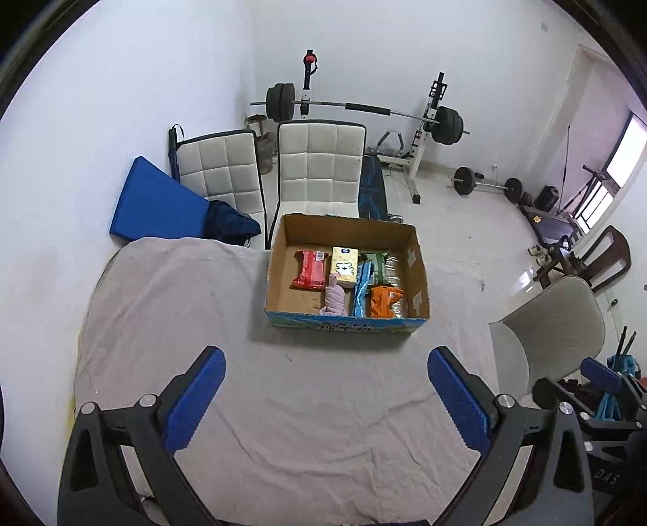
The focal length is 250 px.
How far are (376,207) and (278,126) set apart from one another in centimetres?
89.1

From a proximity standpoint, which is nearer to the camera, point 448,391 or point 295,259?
point 448,391

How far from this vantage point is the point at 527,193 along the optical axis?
204.7 cm

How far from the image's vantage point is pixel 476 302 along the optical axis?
599mm

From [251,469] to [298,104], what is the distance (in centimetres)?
204.8

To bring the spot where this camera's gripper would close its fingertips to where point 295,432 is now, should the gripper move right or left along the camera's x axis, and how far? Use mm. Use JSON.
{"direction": "left", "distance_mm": 59}

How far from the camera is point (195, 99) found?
0.863 meters

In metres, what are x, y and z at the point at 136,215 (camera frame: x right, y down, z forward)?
(-0.623, -0.192, 0.625)

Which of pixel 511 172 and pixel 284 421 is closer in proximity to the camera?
pixel 284 421

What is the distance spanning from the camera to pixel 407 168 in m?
2.048

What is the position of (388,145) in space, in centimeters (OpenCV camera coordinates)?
(55.3, -113.8, 195.9)

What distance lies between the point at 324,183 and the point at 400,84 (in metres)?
1.307

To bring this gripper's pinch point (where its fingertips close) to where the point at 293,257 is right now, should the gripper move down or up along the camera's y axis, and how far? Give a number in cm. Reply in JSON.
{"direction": "up", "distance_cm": 7.4}

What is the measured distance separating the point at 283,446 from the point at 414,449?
26.8 cm

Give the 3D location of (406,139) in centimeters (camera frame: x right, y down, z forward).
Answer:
(71.0, -118.7, 188.8)

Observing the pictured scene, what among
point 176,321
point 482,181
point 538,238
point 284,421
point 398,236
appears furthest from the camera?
point 482,181

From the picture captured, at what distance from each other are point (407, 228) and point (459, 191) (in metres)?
1.931

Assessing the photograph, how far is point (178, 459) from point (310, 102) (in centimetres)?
198.6

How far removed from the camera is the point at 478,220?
188.3 centimetres

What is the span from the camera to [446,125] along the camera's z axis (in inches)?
55.51

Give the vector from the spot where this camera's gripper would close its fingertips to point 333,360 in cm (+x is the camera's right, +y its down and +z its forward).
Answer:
(1.6, 14.8, 36.9)

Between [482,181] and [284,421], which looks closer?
[284,421]

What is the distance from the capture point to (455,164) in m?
2.112

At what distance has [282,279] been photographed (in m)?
0.590

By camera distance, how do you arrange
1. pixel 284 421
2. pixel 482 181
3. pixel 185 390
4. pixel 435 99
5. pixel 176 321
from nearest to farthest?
pixel 185 390 → pixel 284 421 → pixel 176 321 → pixel 435 99 → pixel 482 181

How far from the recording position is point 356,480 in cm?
35.7

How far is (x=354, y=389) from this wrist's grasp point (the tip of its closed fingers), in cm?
39.7
